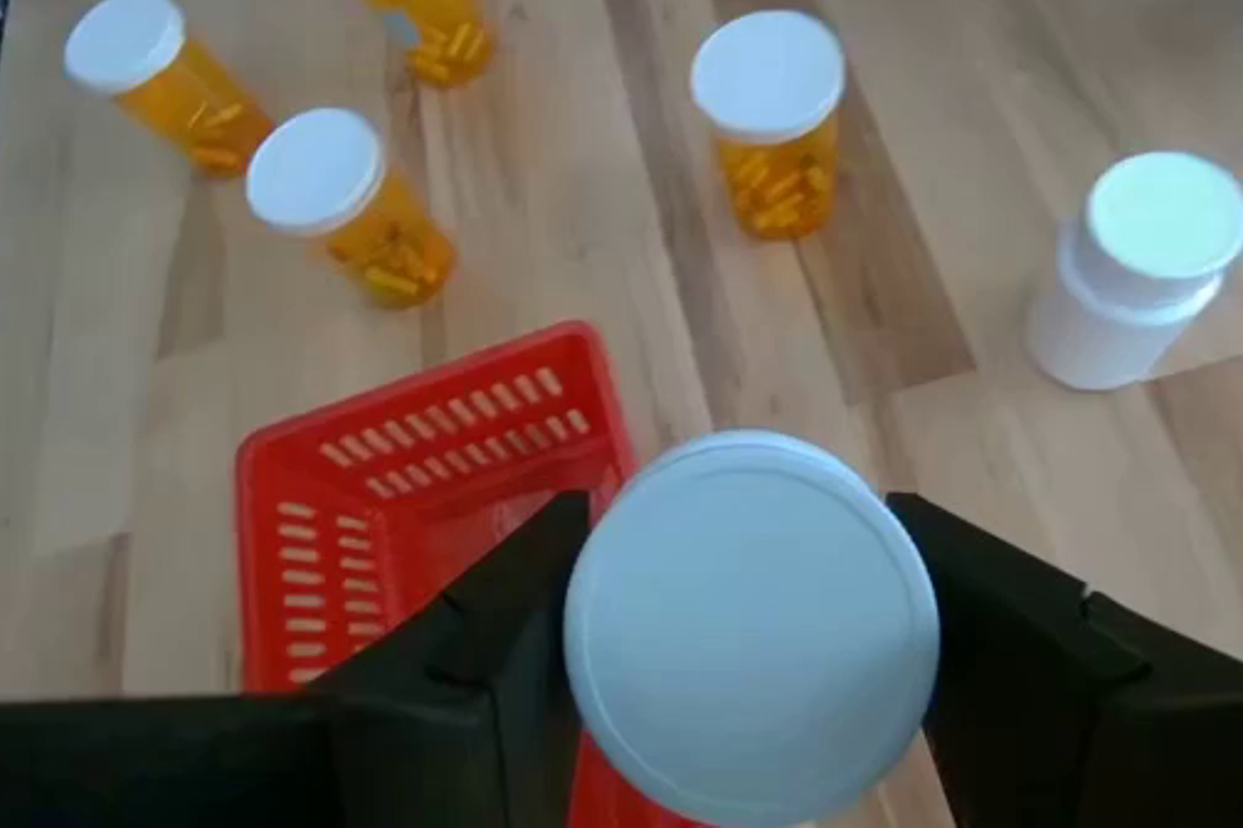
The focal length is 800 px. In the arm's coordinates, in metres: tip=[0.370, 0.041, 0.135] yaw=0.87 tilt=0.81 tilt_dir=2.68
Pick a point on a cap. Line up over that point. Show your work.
Cap: pixel (750, 619)
Where the gripper would land: (753, 520)
Offset right in the image: about 0.004 m
Offset up in the image: about -0.017 m
Image right, in the arm's axes = (cos(yaw), sin(yaw)) = (cos(0.87), sin(0.87)) = (0.645, 0.764)
Image up, in the arm's axes = (-sin(yaw), cos(yaw)) = (-0.764, 0.645)
Move = offset right * image right + offset up * image up = 0.004 * (0.645, 0.764) + (-0.017) * (-0.764, 0.645) = (0.016, -0.008) m
New position = tip + move = (0.370, 0.041) + (0.016, -0.008) = (0.386, 0.033) m
Length of the move = sqrt(0.016^2 + (-0.008)^2) = 0.018 m
Lined up before moving (within 0.02 m)? 0.018 < 0.02, so yes
